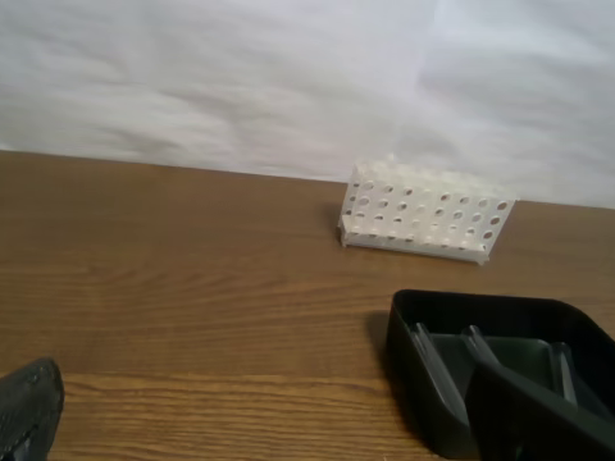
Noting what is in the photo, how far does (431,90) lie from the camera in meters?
0.621

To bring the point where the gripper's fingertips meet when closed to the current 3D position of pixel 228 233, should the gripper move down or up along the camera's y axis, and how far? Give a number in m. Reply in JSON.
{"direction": "up", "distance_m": 0.032}

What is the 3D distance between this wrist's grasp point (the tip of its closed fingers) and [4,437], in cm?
5.2

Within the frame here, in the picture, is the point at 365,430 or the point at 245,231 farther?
the point at 245,231

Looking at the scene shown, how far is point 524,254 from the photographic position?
57.4cm

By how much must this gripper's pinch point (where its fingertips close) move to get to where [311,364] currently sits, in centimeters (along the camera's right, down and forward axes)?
(1.3, 7.1, 23.8)

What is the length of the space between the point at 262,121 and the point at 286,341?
36.0 centimetres

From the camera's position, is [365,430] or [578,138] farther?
[578,138]

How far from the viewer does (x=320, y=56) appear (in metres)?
0.568

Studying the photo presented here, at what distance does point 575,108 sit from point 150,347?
69.8cm

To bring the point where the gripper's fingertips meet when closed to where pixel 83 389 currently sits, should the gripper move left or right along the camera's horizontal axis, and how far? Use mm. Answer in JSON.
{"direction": "left", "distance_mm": 142}

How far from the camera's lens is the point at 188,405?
10.91 inches

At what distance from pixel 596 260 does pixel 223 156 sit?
21.15 inches

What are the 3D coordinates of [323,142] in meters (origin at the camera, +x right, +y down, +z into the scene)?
(0.022, -0.133, 0.634)

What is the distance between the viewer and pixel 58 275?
356mm

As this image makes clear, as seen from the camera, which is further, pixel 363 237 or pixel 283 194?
pixel 283 194

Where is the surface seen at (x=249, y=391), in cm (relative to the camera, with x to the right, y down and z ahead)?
(-4.3, 11.7, 29.8)

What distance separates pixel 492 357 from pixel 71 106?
585 mm

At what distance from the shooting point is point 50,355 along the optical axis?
0.284 metres

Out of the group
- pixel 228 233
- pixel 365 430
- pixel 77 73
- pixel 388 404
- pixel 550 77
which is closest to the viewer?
pixel 365 430

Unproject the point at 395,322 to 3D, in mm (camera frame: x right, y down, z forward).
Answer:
(71, 75, 349)

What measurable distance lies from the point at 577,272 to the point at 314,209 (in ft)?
1.116

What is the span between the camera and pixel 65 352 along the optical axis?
0.948 feet

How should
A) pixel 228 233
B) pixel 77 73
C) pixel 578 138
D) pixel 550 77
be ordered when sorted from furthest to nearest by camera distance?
1. pixel 578 138
2. pixel 550 77
3. pixel 77 73
4. pixel 228 233

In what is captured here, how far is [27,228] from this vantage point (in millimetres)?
407

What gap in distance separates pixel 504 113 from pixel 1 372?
0.699 metres

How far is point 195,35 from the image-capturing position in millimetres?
525
